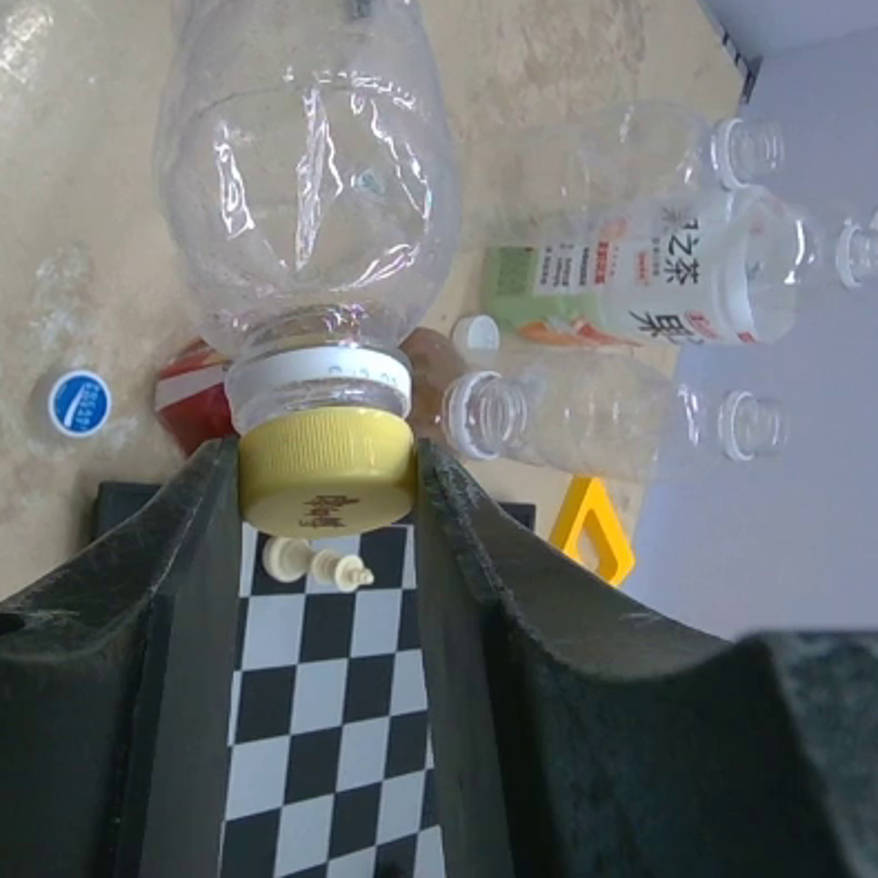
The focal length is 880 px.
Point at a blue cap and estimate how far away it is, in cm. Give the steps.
Location: (81, 401)
Edges: (55, 426), (101, 381)
Span in pixels = sqrt((101 - 55)**2 + (426 - 381)**2) = 64 px
Real span ~ 2.7 cm
Depth = focal length * real span / span in pixels = 880 * 2.7 / 64 = 37.1 cm
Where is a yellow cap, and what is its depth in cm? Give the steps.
Location: (327, 472)
Edges: (241, 473), (414, 473)
Span in pixels = 414 - 241 = 173 px
Real span ~ 2.7 cm
Depth = focal length * real span / span in pixels = 880 * 2.7 / 173 = 13.7 cm
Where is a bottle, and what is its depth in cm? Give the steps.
Location: (307, 178)
Edges: (165, 202), (449, 145)
Span in pixels = sqrt((449 - 165)**2 + (202 - 145)**2) = 290 px
Real span ~ 5.3 cm
Depth = focal length * real span / span in pixels = 880 * 5.3 / 290 = 16.1 cm
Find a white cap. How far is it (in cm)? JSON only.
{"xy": [476, 327], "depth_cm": 55.1}
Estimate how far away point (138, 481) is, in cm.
40.8
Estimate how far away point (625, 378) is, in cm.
42.2
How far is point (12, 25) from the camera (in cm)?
36.7
